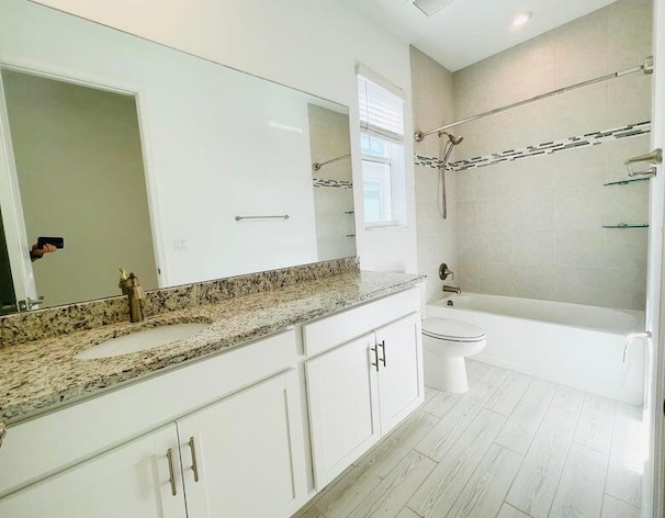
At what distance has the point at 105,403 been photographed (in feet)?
2.07

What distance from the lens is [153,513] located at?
702 mm

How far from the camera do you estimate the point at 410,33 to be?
7.16 ft

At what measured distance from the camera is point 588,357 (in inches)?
74.5

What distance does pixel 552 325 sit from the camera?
79.9 inches

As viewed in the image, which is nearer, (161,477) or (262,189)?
(161,477)

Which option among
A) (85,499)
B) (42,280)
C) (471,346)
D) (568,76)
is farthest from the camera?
(568,76)

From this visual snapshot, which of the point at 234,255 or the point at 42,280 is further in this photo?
the point at 234,255

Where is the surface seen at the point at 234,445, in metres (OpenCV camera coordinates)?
(-0.30, 0.56, 0.85)

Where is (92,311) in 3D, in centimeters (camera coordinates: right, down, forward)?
(-86, 19, 100)

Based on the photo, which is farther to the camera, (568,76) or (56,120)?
(568,76)

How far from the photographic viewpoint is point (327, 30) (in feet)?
5.59

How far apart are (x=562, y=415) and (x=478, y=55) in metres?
2.95

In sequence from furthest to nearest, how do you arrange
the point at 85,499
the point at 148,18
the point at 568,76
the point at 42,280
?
the point at 568,76
the point at 148,18
the point at 42,280
the point at 85,499

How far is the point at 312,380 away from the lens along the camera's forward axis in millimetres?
1075

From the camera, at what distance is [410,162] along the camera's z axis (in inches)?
93.2

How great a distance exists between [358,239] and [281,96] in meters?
0.98

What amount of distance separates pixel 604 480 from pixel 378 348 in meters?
1.13

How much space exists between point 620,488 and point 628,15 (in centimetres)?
293

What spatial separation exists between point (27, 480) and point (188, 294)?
0.72 meters

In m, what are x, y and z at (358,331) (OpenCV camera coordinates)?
(0.11, 0.32, 1.26)

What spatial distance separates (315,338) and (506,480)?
1.11 meters

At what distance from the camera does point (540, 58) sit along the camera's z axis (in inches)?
93.6
